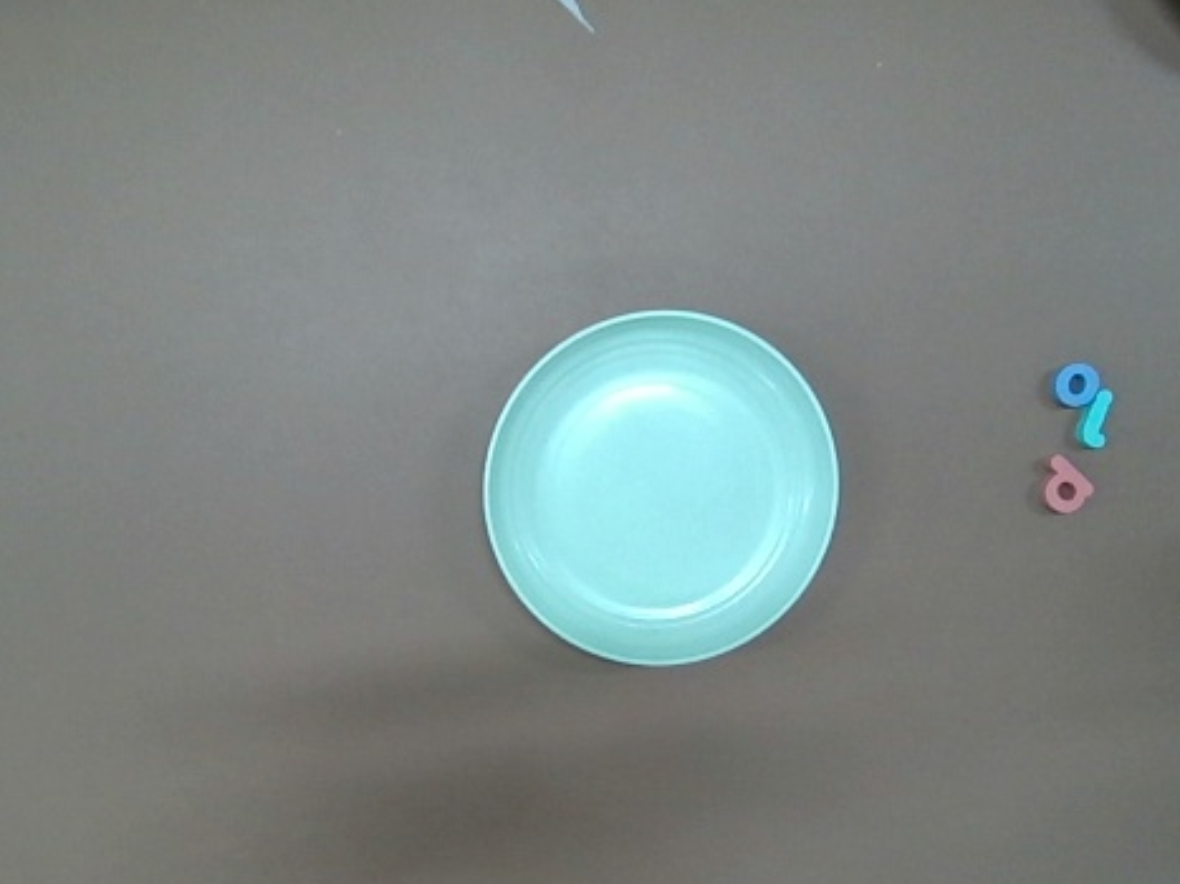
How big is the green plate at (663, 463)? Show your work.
Physical size ≈ 19.5 cm
Edge pixels: (660, 311), (660, 663)
Apparent size = 663 − 311 = 352 px
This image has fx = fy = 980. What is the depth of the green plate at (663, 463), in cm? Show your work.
Depth = focal length × physical size / apparent size = 980 × 19.5 / 352 = 54.3 cm
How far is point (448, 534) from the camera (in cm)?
56.9
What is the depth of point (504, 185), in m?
0.543
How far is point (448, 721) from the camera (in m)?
0.583
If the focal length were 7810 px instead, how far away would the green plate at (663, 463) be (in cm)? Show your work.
Depth = focal length × physical size / apparent size = 7810 × 19.5 / 352 = 432.7 cm
